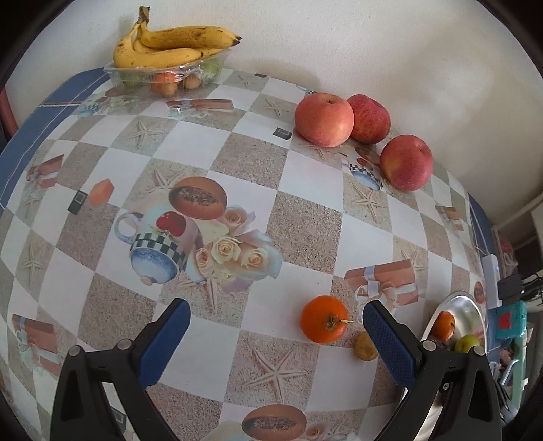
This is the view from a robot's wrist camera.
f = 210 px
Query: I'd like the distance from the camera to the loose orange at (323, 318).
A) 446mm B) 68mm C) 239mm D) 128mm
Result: D) 128mm
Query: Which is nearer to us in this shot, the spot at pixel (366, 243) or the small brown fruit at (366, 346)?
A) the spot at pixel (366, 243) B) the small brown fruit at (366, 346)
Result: B) the small brown fruit at (366, 346)
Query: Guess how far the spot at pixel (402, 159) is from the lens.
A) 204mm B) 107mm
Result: A) 204mm
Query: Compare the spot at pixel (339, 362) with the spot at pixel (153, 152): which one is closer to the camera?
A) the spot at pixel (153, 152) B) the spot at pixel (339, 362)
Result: B) the spot at pixel (339, 362)
